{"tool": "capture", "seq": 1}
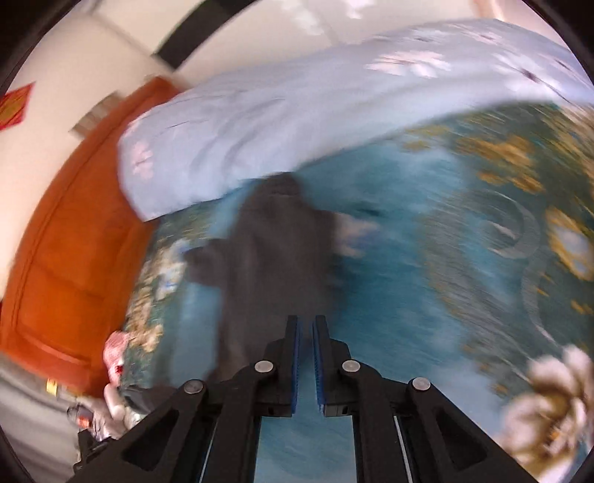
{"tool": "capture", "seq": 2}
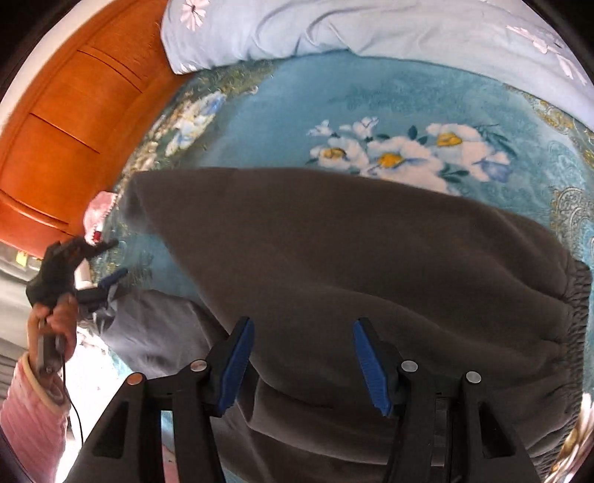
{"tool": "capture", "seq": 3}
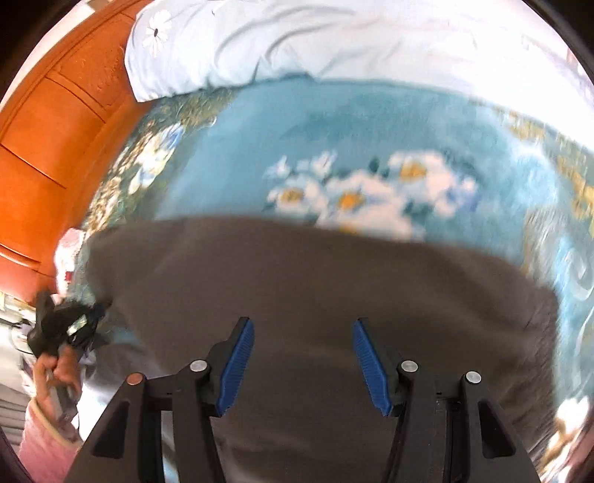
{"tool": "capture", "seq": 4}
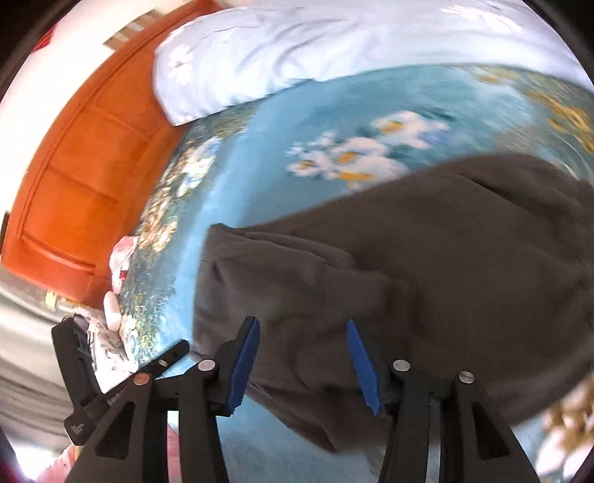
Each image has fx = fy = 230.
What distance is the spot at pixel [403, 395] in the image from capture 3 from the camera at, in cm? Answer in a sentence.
The scene depth at the spot at pixel [403, 395] in the image from capture 3 is 6.2 centimeters.

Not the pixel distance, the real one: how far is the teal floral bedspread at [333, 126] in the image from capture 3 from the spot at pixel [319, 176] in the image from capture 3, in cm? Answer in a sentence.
The vector from the teal floral bedspread at [333, 126] in the image from capture 3 to the spot at pixel [319, 176] in the image from capture 3 has a length of 8.5 centimeters.

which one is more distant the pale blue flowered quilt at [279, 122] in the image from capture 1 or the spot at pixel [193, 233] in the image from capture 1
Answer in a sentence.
Between the pale blue flowered quilt at [279, 122] in the image from capture 1 and the spot at pixel [193, 233] in the image from capture 1, the one lying at greater depth is the spot at pixel [193, 233] in the image from capture 1.

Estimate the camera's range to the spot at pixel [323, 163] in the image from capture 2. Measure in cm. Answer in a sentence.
The photo places the spot at pixel [323, 163] in the image from capture 2 at a depth of 24.3 centimeters.

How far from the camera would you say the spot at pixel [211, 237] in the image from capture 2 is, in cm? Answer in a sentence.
From the lens, the spot at pixel [211, 237] in the image from capture 2 is about 21.2 centimeters away.

